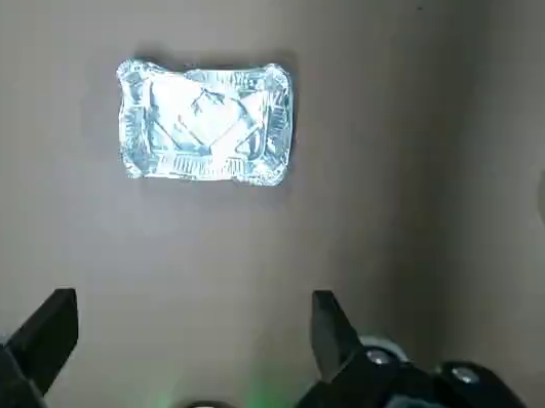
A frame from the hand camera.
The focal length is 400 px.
Input: How far in the gripper's pointing direction does the aluminum foil pan at (197, 125) lie beyond the fingertips?
A. 85.3 cm B. 40.2 cm
Output: B.
Input: Work out whether, in its camera frame, the gripper shifts up or down to point straight at the aluminum foil pan at (197, 125).
A. down B. up
Output: B.
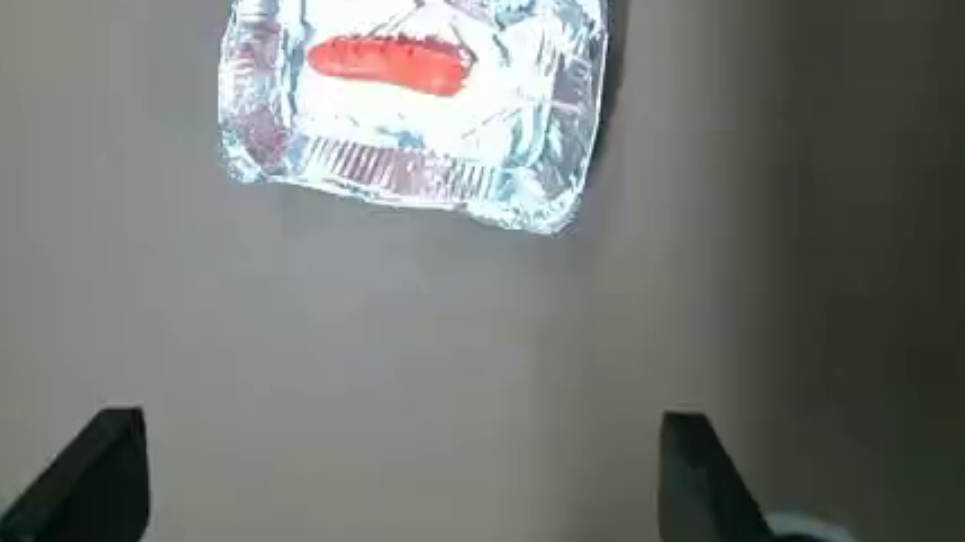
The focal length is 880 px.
Input: How far in the gripper's pointing direction does the aluminum foil pan at (390, 84) lie beyond the fingertips?
A. 92.6 cm B. 39.2 cm C. 60.2 cm
Output: B.
Input: Work out whether, in its camera frame, the gripper shifts up or down to point straight at the aluminum foil pan at (390, 84).
A. up B. down
Output: A.
